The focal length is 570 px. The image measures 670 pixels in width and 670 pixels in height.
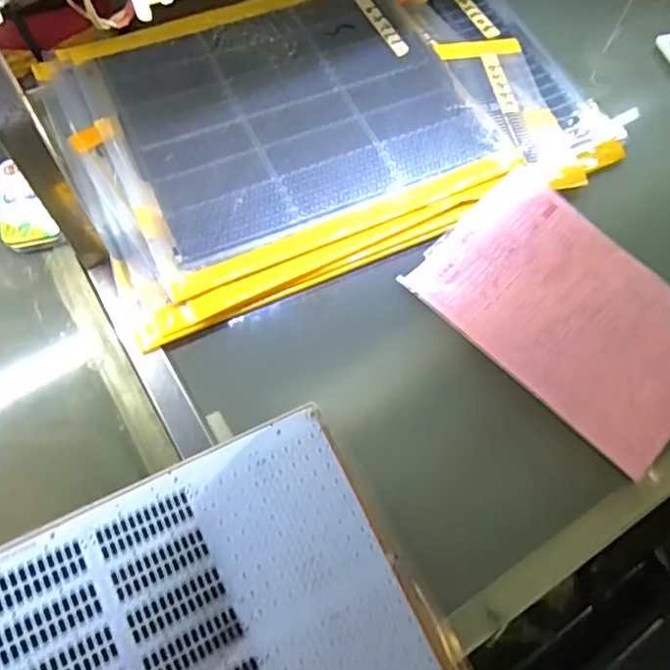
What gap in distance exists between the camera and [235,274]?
593 mm

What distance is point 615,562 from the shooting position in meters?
1.023

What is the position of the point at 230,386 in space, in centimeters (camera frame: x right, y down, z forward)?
(-10.3, 5.1, 55.9)

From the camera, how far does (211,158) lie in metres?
0.650

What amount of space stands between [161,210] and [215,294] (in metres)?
0.118

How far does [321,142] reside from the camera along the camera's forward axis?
0.667 meters

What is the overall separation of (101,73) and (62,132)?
9.2 cm

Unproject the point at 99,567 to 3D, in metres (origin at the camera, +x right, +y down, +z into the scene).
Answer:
(-0.182, 0.180, 0.443)

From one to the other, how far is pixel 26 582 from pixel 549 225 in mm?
591

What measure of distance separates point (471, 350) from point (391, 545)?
0.205 metres

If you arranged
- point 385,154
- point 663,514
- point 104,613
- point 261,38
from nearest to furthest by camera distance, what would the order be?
point 104,613 → point 385,154 → point 261,38 → point 663,514

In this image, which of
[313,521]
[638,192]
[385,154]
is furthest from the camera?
[638,192]

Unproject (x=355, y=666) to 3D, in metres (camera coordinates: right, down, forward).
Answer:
(0.016, 0.265, 0.456)

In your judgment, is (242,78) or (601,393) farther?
(242,78)

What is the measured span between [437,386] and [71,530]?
34.7 cm

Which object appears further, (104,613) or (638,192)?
(638,192)

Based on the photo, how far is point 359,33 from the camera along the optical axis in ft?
2.430

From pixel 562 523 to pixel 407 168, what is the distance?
1.343ft

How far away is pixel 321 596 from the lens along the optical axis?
1.562ft

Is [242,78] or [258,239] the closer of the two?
[258,239]

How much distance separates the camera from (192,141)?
2.155 ft

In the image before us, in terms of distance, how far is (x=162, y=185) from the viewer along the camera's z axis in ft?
2.080

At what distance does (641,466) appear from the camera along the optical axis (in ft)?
1.757
